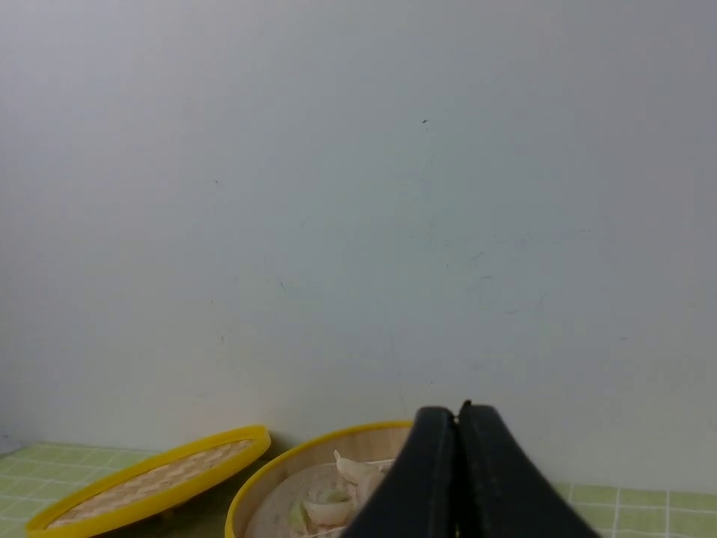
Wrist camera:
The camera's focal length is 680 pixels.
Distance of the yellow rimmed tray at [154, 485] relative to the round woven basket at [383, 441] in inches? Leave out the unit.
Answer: 11.8
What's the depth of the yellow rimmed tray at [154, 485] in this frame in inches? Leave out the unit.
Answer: 32.7
